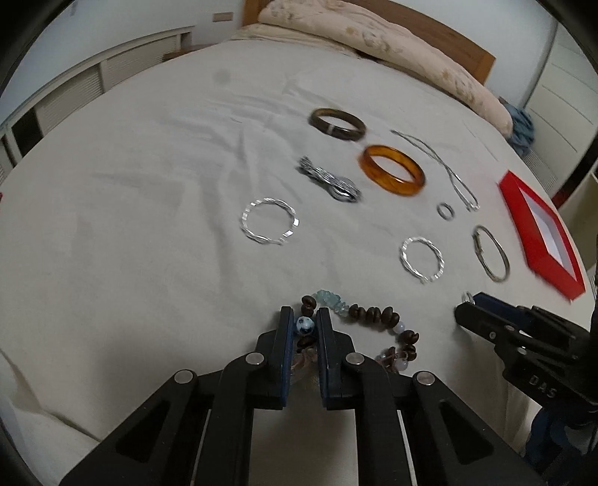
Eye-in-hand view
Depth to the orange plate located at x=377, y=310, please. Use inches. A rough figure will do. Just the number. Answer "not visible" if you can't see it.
not visible
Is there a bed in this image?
yes
